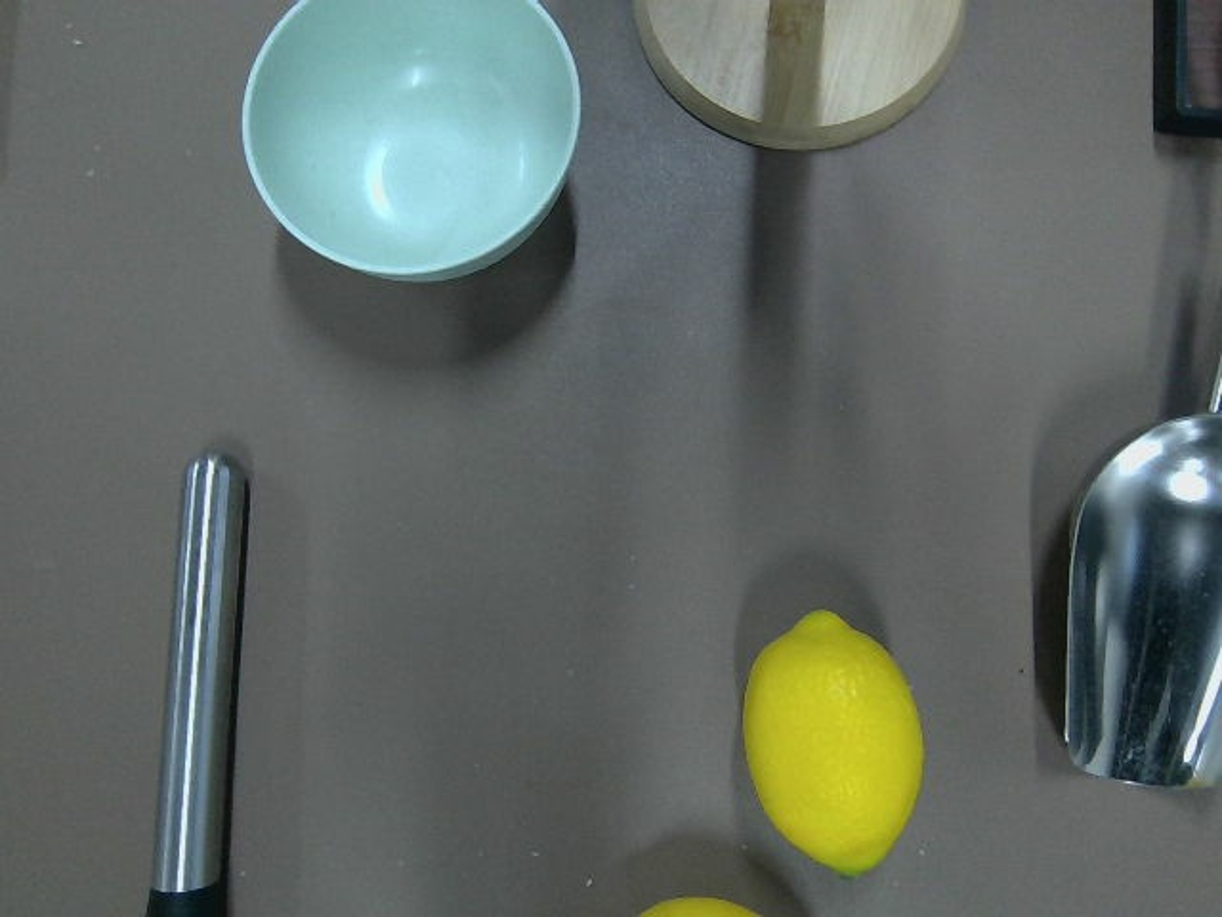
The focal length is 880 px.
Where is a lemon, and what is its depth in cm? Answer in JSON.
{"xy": [829, 707], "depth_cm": 30.7}
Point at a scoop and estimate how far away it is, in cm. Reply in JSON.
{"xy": [1142, 667], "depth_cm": 35.4}
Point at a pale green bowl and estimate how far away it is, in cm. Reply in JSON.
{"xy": [409, 125], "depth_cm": 40.1}
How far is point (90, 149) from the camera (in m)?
0.412
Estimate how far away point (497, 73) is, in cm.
39.0
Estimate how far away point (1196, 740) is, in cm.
34.9
